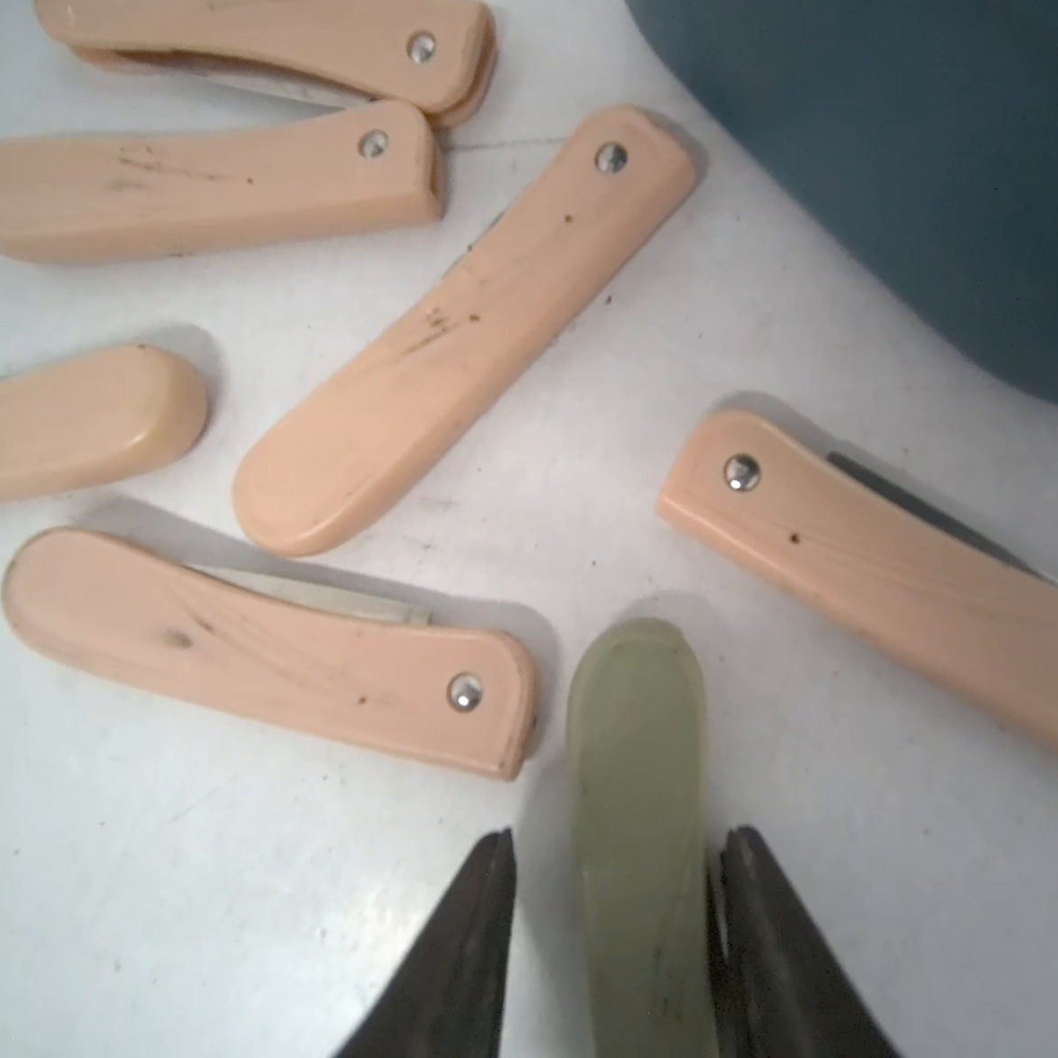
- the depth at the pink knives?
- Roughly 4.0 inches.
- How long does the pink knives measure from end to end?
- Roughly 3.9 inches.
